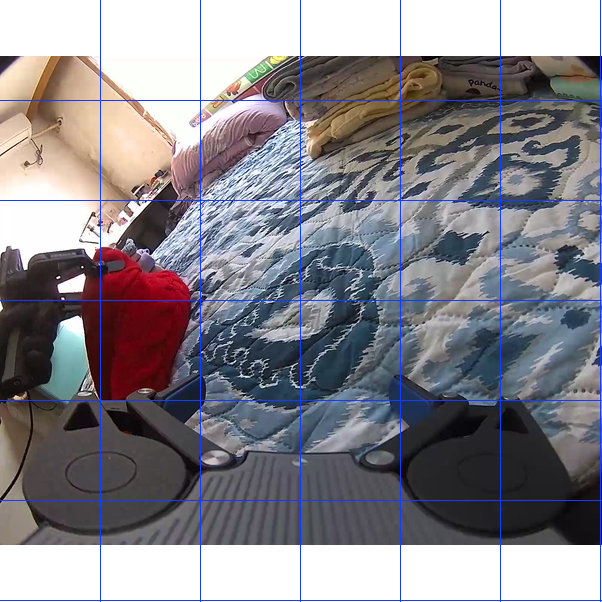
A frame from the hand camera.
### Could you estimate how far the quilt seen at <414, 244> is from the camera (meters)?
0.177 meters

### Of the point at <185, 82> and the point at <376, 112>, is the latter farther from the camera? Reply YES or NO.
NO

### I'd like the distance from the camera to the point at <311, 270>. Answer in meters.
0.240 meters

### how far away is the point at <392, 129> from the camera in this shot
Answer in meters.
0.344 meters

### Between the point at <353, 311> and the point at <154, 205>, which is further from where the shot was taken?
The point at <154, 205>

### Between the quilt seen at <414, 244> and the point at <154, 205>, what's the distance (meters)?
2.170 meters

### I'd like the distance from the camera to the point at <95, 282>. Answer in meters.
0.266 meters

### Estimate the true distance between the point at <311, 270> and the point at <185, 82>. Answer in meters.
1.973 meters

